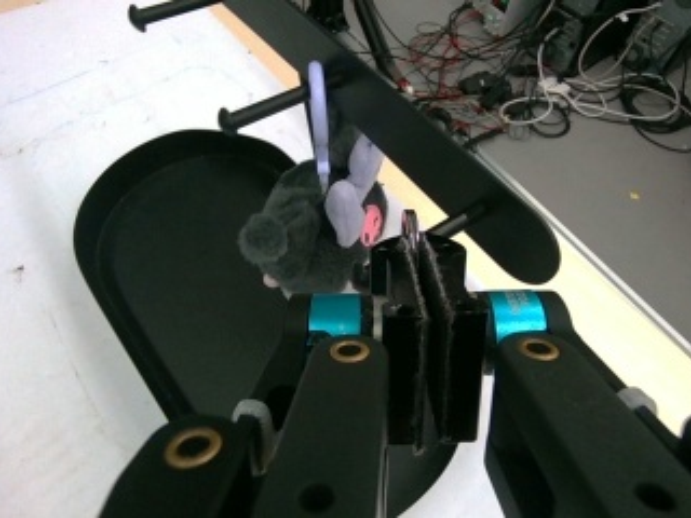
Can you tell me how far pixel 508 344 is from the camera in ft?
0.23

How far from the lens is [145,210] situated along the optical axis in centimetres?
35.0

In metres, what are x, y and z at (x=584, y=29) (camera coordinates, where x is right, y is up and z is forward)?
(0.681, 0.656, 1.301)

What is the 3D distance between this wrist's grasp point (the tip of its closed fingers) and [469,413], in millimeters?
38

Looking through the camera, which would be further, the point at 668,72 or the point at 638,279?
the point at 668,72

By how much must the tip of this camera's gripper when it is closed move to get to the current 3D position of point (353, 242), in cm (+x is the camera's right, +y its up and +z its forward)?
(-1.0, 1.3, 7.6)

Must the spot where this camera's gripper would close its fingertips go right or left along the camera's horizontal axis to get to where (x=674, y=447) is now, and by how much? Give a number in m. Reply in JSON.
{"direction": "right", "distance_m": 0.027}

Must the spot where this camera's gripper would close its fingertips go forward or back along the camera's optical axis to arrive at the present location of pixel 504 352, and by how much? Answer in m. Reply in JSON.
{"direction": "back", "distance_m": 0.043}

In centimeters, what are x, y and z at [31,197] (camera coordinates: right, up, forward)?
(-23.5, 4.6, 36.0)

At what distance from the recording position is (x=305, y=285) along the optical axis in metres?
0.20

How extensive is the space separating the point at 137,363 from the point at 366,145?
0.19m

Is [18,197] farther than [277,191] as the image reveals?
Yes

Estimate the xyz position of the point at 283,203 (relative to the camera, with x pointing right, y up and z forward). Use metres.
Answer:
(-0.024, 0.022, 0.189)

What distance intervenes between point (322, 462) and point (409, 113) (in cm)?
10.5

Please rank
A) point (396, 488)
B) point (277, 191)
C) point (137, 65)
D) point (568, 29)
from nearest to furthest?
point (277, 191)
point (396, 488)
point (137, 65)
point (568, 29)

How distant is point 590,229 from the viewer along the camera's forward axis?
1163mm

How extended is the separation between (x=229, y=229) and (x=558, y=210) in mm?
1068

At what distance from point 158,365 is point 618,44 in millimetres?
1642

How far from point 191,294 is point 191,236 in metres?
0.05

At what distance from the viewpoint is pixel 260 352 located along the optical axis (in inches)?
11.69

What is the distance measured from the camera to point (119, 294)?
1.034 ft

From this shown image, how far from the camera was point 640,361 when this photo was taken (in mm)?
313

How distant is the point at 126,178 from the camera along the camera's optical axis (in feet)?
1.15

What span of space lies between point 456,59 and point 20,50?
1.30m

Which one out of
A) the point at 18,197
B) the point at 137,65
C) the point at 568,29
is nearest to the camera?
the point at 18,197

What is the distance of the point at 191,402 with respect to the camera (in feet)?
0.92
